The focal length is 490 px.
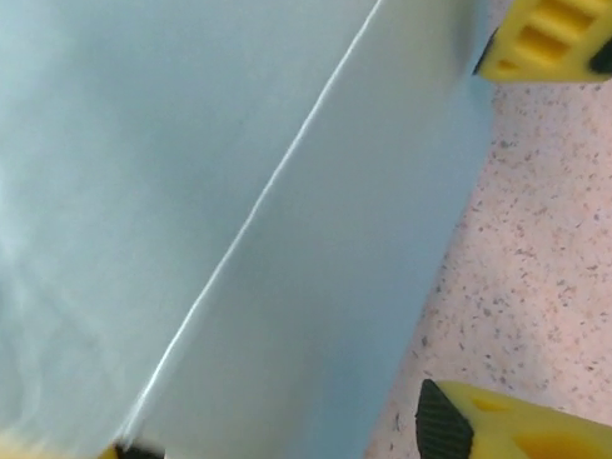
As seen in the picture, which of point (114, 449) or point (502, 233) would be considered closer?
point (114, 449)

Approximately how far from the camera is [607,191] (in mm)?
265

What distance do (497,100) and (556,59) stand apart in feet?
0.502

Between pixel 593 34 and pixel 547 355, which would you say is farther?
pixel 547 355

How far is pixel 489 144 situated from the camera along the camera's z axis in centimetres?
24.5

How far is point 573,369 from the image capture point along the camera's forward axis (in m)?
0.228

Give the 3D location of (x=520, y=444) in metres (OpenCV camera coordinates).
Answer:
(0.030, 0.030, 0.069)

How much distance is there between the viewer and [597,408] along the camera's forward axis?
228mm

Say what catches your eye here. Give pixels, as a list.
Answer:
- box [195, 169]

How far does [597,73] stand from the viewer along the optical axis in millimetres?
104

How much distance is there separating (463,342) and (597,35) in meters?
0.145

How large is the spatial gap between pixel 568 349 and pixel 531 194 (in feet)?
0.246

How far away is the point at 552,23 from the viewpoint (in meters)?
0.101

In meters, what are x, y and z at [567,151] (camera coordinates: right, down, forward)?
(0.137, -0.041, 0.262)

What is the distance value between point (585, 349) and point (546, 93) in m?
0.134

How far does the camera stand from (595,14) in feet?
0.300

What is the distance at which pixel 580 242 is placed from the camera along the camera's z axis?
0.817ft

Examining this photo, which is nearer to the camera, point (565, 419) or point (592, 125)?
point (565, 419)
